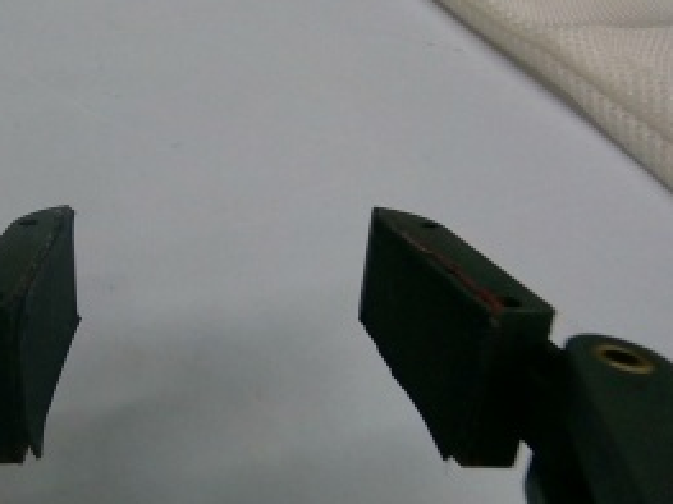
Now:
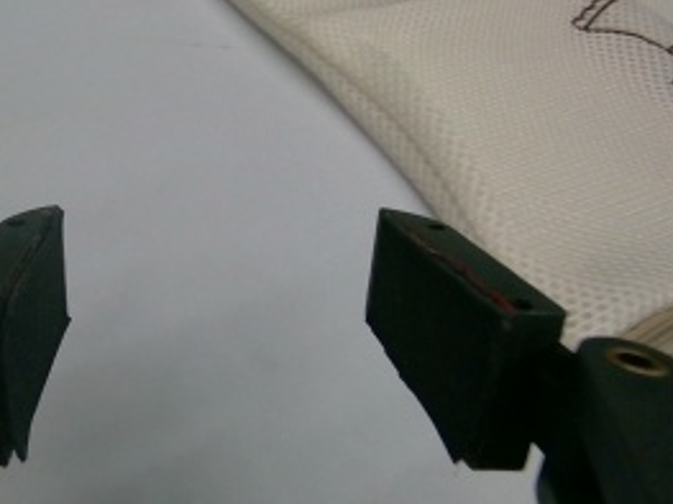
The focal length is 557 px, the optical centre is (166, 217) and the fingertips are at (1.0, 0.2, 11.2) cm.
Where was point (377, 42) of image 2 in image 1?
[636, 54]
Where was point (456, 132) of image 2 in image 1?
out of view
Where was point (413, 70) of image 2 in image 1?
out of view
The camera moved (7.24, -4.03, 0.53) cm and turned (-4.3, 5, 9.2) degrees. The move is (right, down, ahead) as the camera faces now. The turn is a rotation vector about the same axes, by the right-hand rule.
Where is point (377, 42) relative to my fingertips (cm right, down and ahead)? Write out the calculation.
Match in image 1: (636, 54)
Lens distortion: small
Without the rotation = (636, 54) rotated by (4.3, -5, -9.2) degrees = (537, -48)
Disparity in x = 537 - 377 = 160 px
Pixels from centre = 537 - 166 = 371 px
Depth = (focal length * move right - pixels from centre * move ahead) / disparity = (557 * 7.24 - 371 * 0.53) / 160 = (4032.68 - 196.63) / 160 = 3836.05 / 160 = 24.0 cm
Right of the camera = (x - centre x) * depth / focal length = (377 - 166) * 24.0 / 557 = 9.1 cm
Down from the camera = (y - centre y) * depth / focal length = (42 - 217) * 24.0 / 557 = -7.5 cm
From the fingertips = (right, down, depth) - fingertips = (9.1, -7.5, 24.0) - (1.0, 0.2, 11.2) = (8.1, -7.7, 12.8) cm
Between the fingers? no
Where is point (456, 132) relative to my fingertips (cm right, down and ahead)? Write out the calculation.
Match in image 1: out of view, so can't triangulate
Estimated depth ≈ 22.3 cm
Right of the camera = (x - centre x) * depth / focal length = (456 - 166) * 22.3 / 557 = 11.6 cm
Down from the camera = (y - centre y) * depth / focal length = (132 - 217) * 22.3 / 557 = -3.4 cm
From the fingertips = (right, down, depth) - fingertips = (11.6, -3.4, 22.3) - (1.0, 0.2, 11.2) = (10.6, -3.6, 11.1) cm
Between the fingers? no
